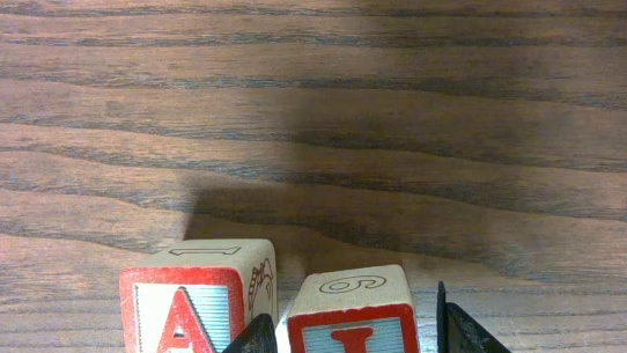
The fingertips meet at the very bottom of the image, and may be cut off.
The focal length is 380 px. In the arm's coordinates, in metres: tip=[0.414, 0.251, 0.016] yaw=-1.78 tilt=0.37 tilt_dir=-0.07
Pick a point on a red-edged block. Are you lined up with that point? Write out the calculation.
Red-edged block: pixel (353, 318)
Where the gripper would land: (347, 344)
Gap right in the picture ~ 0.002 m
Gap up in the picture ~ 0.011 m
Picture right, in the arm's axes = (cos(yaw), sin(yaw)) = (cos(-1.78), sin(-1.78)) = (-0.208, -0.978)
Picture up, in the arm's axes = (-sin(yaw), cos(yaw)) = (0.978, -0.208)
Move = gap right * picture right + gap up * picture up = 0.002 * (-0.208, -0.978) + 0.011 * (0.978, -0.208) = (0.010, -0.004) m
New position = tip + move = (0.414, 0.251) + (0.010, -0.004) = (0.424, 0.247) m
Distance to move = sqrt(0.010**2 + (-0.004)**2) = 0.011 m
Lined up (within 0.02 m)? 0.011 < 0.02, so yes
